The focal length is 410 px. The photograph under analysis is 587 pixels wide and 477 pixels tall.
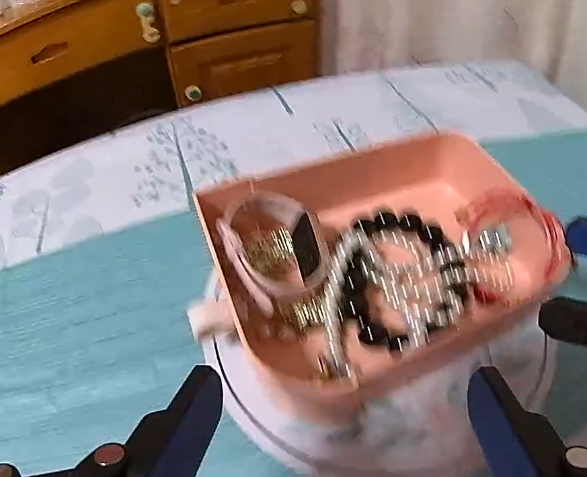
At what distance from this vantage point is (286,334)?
0.21 meters

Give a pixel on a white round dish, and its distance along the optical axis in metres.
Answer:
(375, 442), 0.176 metres

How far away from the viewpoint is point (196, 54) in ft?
2.75

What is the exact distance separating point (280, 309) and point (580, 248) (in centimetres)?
14.8

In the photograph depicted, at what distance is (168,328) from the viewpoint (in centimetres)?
22.6

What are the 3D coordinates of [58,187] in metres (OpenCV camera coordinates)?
(-0.210, -0.048, 0.324)

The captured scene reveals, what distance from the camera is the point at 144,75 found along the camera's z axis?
0.84 metres

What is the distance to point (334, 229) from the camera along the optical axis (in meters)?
0.26

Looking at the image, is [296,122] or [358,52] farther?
[358,52]

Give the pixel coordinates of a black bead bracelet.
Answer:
[409, 274]

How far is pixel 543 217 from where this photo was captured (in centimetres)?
20.0

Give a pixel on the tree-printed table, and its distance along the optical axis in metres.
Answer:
[86,295], 0.245 metres

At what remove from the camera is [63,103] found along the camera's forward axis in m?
0.81

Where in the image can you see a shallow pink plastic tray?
(413, 161)

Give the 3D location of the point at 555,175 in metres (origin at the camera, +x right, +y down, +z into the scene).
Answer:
(0.217, -0.057, 0.295)

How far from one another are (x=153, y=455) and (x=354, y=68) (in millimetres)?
863

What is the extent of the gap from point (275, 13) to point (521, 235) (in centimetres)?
80.2

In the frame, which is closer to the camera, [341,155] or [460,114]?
[341,155]

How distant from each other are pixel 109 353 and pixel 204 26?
783 mm

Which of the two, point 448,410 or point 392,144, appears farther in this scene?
point 392,144

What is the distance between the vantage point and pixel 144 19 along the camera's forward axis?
73.6 centimetres
